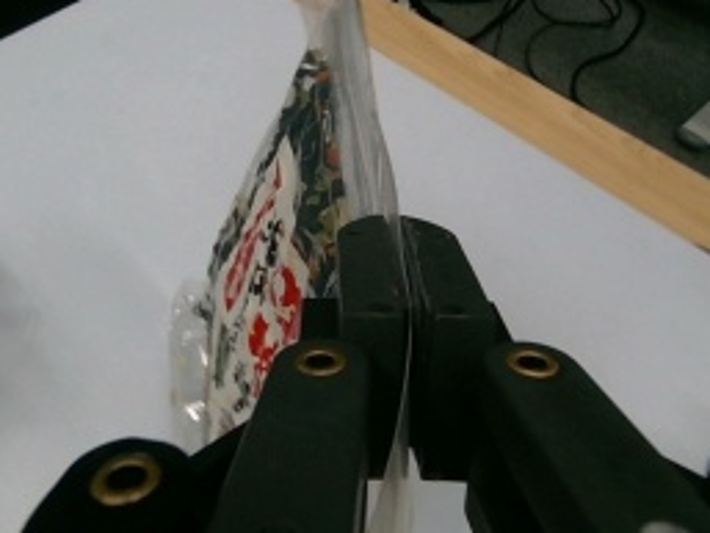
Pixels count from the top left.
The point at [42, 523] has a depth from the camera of 5 cm.
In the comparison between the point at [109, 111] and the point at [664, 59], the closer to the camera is the point at [109, 111].
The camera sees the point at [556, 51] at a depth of 145 cm.
